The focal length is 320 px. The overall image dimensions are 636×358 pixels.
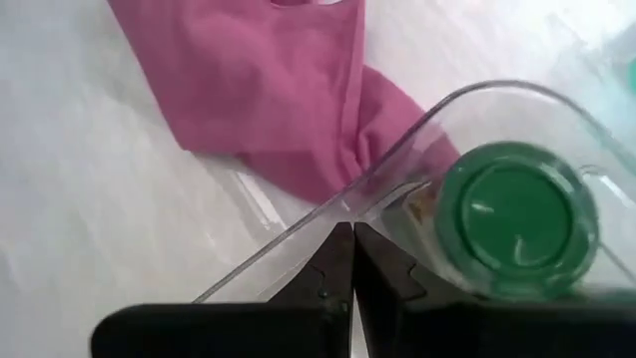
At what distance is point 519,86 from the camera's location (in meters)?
0.21

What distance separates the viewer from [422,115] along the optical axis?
19.5cm

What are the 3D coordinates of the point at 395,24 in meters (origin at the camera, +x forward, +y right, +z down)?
(0.226, 0.055, -0.109)

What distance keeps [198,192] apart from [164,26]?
0.340 ft

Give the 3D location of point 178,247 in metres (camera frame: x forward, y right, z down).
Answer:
(0.211, -0.090, 0.045)

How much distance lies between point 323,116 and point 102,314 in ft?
0.62

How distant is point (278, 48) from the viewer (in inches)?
7.62

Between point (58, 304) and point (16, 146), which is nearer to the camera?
point (58, 304)

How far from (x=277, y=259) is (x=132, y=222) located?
101 mm

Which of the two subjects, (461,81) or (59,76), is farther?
(59,76)

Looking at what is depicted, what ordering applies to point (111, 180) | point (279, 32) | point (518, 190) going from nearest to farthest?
1. point (518, 190)
2. point (279, 32)
3. point (111, 180)

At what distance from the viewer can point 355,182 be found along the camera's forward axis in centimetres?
17.4

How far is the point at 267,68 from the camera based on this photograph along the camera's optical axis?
0.18m

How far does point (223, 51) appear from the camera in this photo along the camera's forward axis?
0.18 meters

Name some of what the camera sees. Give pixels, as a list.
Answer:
- clear tray (468, 110)
- green-lidded jar (516, 216)

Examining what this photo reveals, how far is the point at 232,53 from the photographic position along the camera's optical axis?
17.9 cm

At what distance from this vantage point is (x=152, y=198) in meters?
0.22

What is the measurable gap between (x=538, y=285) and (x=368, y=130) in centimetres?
11.0
